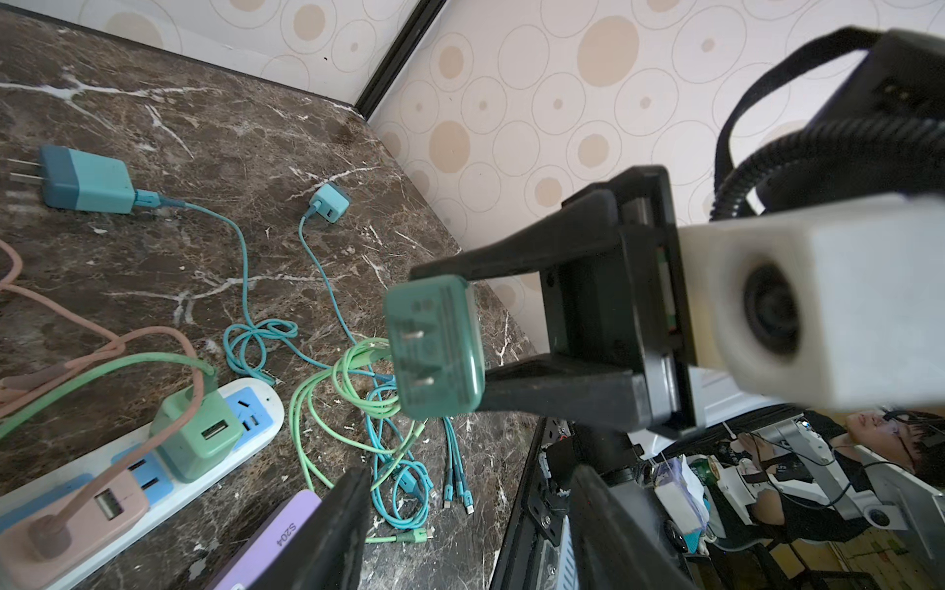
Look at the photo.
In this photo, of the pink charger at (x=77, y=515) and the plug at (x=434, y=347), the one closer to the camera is the plug.
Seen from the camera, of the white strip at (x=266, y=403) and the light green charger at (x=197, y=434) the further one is the white strip.
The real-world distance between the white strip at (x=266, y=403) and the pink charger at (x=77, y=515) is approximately 12 cm.
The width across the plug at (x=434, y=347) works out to 3 cm.
